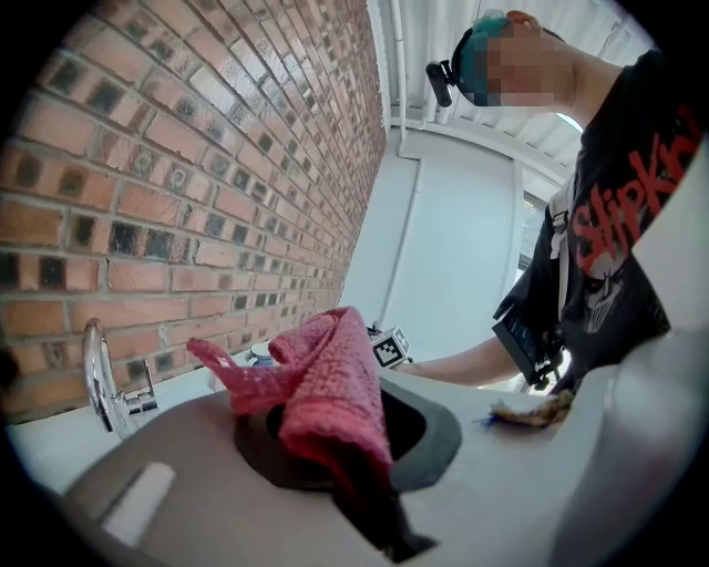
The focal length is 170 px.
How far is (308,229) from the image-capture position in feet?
2.187

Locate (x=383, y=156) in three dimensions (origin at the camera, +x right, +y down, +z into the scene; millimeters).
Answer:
(253, -1219, 1388)

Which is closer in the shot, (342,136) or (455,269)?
(342,136)

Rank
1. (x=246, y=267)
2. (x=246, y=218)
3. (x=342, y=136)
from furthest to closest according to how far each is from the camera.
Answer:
(x=342, y=136)
(x=246, y=267)
(x=246, y=218)

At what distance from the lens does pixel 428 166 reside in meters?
1.292

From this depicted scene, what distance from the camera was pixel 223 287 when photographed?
0.357 m

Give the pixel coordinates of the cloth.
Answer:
(327, 378)

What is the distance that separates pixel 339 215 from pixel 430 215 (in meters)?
0.823

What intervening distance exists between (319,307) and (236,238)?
0.734m

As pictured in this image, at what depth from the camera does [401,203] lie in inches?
53.16

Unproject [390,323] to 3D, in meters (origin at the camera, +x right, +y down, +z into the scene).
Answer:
(0.269, 0.343, 1.331)

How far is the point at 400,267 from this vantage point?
1.326 metres

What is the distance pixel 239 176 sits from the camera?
302 mm

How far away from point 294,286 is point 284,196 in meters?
0.366

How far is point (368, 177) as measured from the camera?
1191 millimetres

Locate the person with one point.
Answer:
(620, 223)

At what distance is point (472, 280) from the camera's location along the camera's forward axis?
3.965ft

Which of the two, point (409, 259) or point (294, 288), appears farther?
point (409, 259)

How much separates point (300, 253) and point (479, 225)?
1.420m
